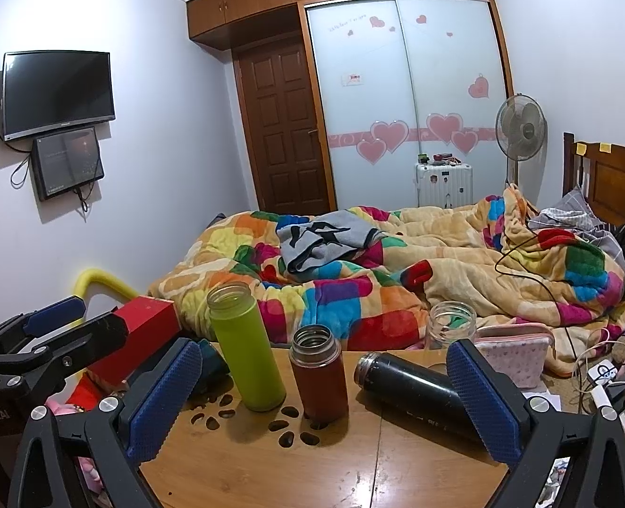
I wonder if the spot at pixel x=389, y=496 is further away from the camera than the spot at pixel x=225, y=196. No
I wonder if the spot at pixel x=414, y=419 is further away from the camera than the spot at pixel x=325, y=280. No
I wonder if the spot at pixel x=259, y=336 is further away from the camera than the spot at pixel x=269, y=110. No
